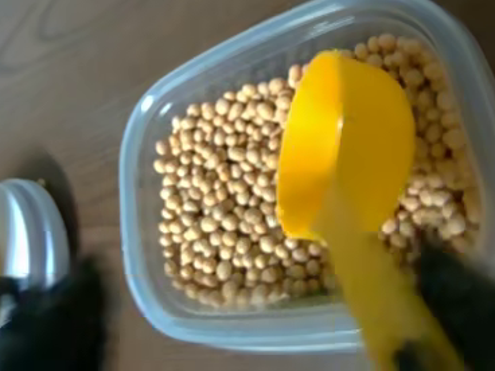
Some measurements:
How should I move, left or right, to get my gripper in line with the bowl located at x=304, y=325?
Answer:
Aligning the TCP with the bowl located at x=304, y=325 requires a shift to the right.
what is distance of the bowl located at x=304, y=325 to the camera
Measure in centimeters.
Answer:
The distance between the lens and the bowl located at x=304, y=325 is 14.5cm.
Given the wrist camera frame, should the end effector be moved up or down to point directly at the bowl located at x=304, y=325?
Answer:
The gripper, to aim squarely at the bowl located at x=304, y=325, must move in the image down.
